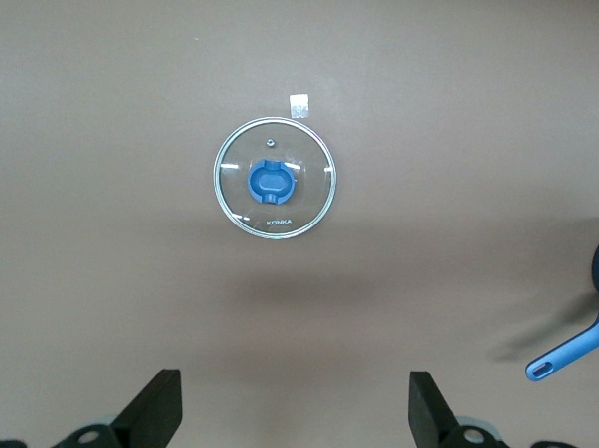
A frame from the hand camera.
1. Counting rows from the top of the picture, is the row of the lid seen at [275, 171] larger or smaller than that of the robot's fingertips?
smaller
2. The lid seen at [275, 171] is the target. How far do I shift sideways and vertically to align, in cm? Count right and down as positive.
[-5.0, -11.2]
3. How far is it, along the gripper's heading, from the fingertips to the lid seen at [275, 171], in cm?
34.4
